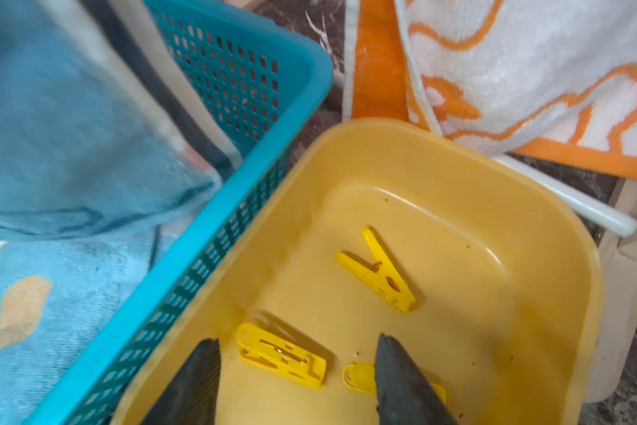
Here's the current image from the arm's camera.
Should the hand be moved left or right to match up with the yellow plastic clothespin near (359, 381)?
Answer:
Right.
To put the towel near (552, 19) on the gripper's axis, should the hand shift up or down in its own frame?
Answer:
Up.
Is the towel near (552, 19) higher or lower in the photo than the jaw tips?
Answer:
Higher.
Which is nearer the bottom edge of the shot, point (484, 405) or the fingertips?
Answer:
Point (484, 405).
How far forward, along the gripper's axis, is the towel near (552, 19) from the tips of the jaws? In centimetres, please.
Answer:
9 centimetres.
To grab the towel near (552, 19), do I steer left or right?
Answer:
Right.
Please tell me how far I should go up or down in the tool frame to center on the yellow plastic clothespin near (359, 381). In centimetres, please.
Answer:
Down 10 centimetres.
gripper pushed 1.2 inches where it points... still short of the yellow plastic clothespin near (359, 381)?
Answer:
Yep.
